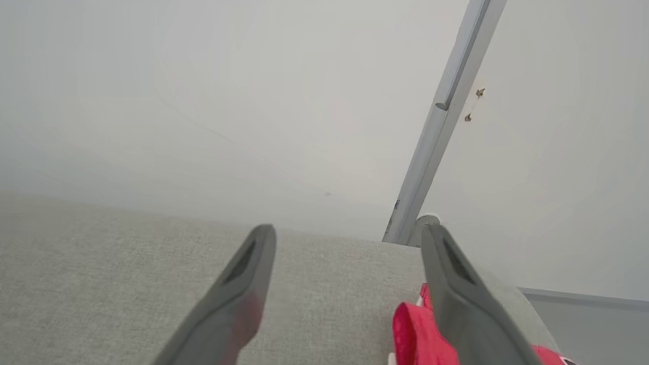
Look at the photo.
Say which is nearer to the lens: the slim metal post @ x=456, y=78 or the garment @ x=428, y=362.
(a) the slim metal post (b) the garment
(b)
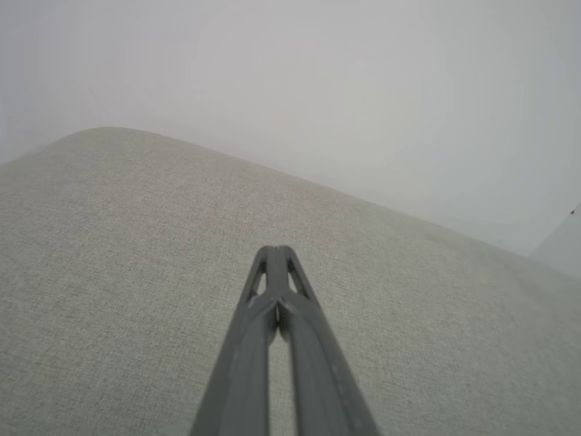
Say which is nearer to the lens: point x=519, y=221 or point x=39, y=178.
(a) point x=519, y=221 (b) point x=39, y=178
(b)
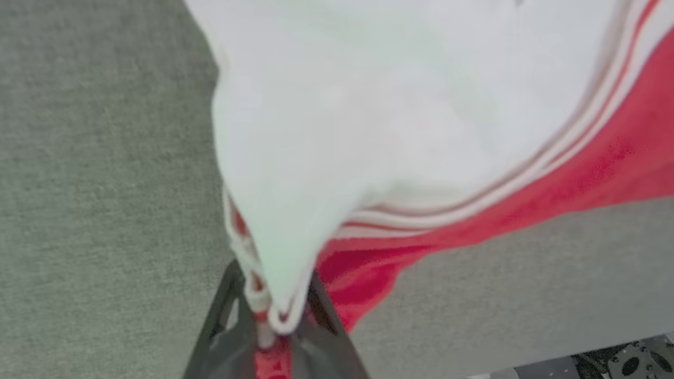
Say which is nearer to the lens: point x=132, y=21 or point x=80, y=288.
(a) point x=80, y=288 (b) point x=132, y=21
(b)
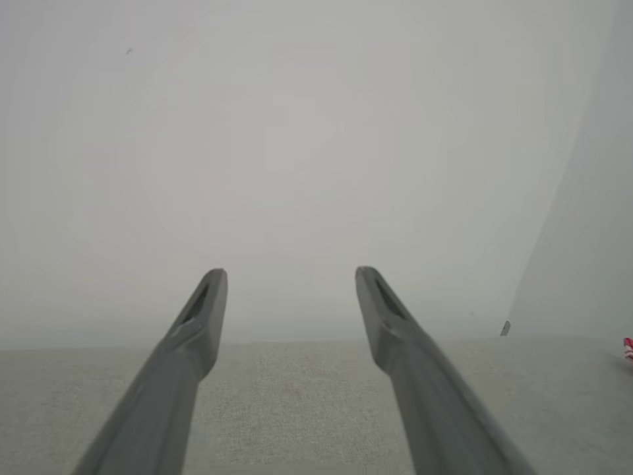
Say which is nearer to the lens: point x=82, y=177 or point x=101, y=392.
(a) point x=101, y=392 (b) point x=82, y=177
(a)
